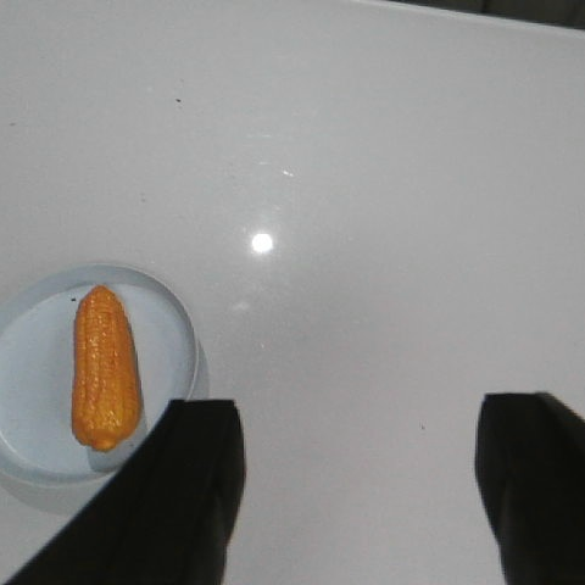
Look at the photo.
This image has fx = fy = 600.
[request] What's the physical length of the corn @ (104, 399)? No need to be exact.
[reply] I'd put the corn @ (104, 399) at 13 cm.
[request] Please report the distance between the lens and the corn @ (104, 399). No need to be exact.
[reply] Around 45 cm.
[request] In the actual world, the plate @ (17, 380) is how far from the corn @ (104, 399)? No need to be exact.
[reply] The distance is about 10 cm.
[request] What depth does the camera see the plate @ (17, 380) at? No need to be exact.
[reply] Depth: 50 cm.
